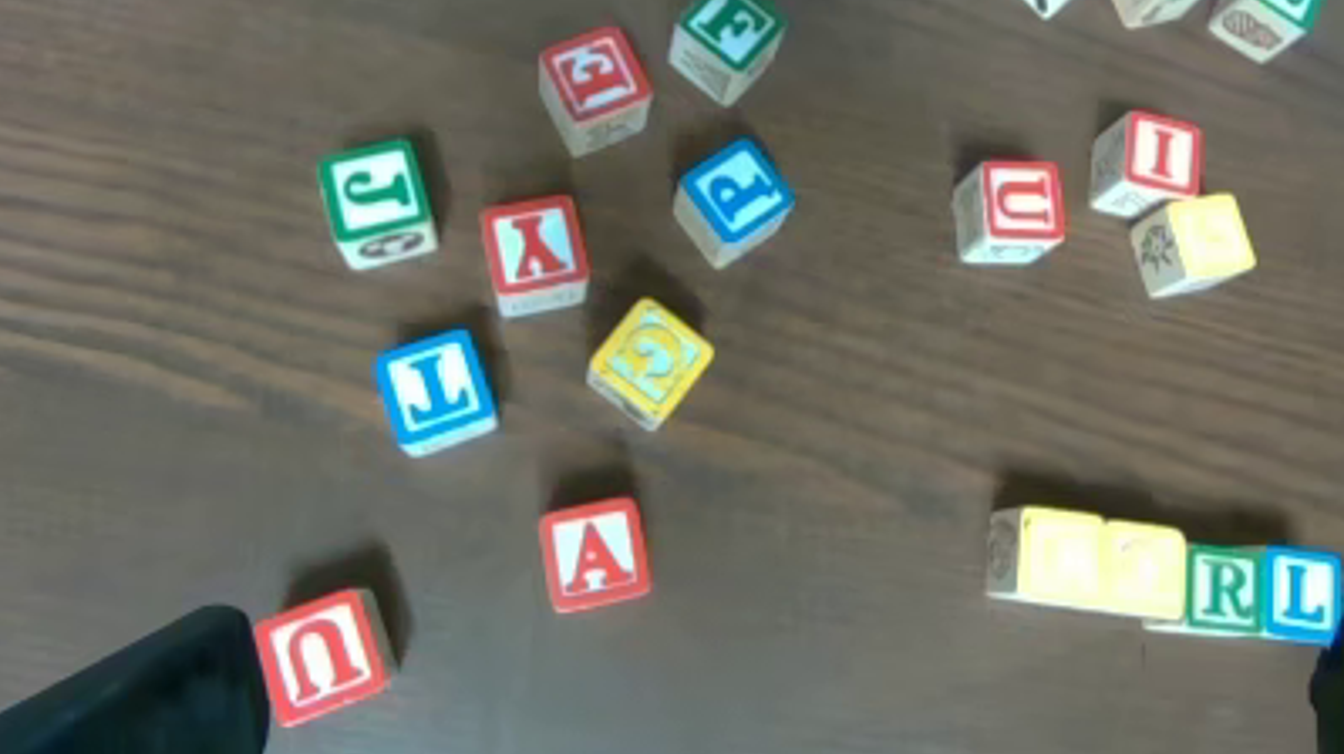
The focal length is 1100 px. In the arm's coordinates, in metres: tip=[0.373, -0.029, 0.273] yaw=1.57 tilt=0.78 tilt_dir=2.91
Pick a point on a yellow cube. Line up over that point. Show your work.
Yellow cube: pixel (1146, 550)
Spot straight below the gripper: (587, 629)
Gap right in the image ≈ 0.184 m
Gap up in the image ≈ 0.027 m
Image right, in the arm's axes = (cos(yaw), sin(yaw)) = (cos(1.57), sin(1.57)) = (0.001, 1.000)
Image up, in the arm's axes = (-sin(yaw), cos(yaw)) = (-1.000, 0.001)
Move = gap right × image right + gap up × image up = 0.184 × (0.001, 1.000) + 0.027 × (-1.000, 0.001) = (-0.027, 0.184) m
Goal = tip + move = (0.373, -0.029) + (-0.027, 0.184) = (0.346, 0.155) m
Length of the move = √((-0.027)² + 0.184²) = 0.186 m
Lined up to begin with (within 0.02 m)? 0.186 ≥ 0.02, so no
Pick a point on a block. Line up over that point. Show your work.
Block: pixel (651, 361)
Spot straight below the gripper: (587, 629)
Gap right in the image ≈ 0.014 m
Gap up in the image ≈ 0.083 m
Image right, in the arm's axes = (cos(yaw), sin(yaw)) = (cos(1.57), sin(1.57)) = (0.001, 1.000)
Image up, in the arm's axes = (-sin(yaw), cos(yaw)) = (-1.000, 0.001)
Move = gap right × image right + gap up × image up = 0.014 × (0.001, 1.000) + 0.083 × (-1.000, 0.001) = (-0.083, 0.014) m
Goal = tip + move = (0.373, -0.029) + (-0.083, 0.014) = (0.290, -0.015) m
Length of the move = √((-0.083)² + 0.014²) = 0.084 m
Lined up to begin with (within 0.02 m)? 0.084 ≥ 0.02, so no
